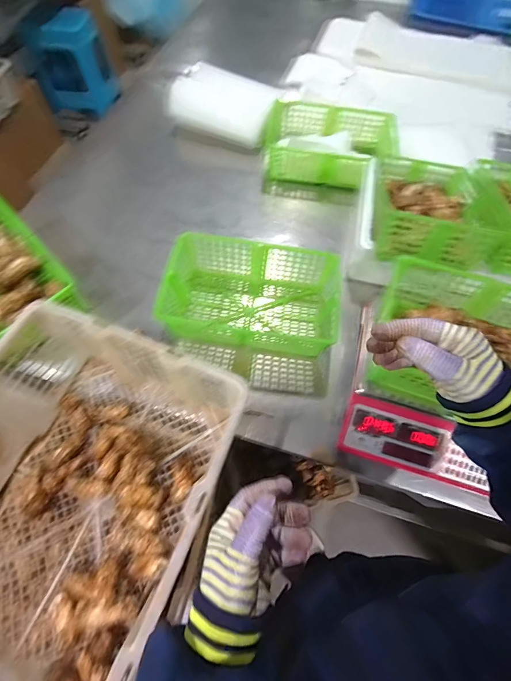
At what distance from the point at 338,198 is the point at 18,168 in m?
1.676

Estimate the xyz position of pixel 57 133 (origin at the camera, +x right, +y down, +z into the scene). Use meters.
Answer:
(-1.142, -1.195, 1.884)

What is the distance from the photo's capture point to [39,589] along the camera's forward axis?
0.490 meters

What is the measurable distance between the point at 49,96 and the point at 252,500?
99.21 inches

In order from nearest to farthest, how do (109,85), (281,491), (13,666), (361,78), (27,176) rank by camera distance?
(281,491) < (13,666) < (361,78) < (27,176) < (109,85)

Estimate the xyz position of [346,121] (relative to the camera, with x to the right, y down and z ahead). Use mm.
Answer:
(255, -612, 915)

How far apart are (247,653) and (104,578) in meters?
0.302

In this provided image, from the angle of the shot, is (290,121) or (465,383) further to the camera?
(290,121)

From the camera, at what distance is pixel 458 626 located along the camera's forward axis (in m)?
0.201

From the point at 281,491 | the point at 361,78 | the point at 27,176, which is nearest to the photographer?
the point at 281,491

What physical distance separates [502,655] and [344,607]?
30.3 centimetres

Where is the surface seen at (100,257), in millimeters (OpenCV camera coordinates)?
(-373, -199, 787)

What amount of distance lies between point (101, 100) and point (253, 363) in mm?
2143

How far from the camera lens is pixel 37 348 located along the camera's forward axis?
502 millimetres

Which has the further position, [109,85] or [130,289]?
[109,85]

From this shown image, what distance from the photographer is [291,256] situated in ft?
2.354

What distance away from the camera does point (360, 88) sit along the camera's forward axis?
3.432ft

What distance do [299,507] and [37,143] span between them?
7.277 ft

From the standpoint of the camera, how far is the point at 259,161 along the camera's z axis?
36.05 inches

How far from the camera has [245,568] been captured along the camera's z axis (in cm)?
26.4

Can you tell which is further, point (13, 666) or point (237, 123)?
point (237, 123)

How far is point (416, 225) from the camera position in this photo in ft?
1.894

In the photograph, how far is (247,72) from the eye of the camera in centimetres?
134.9
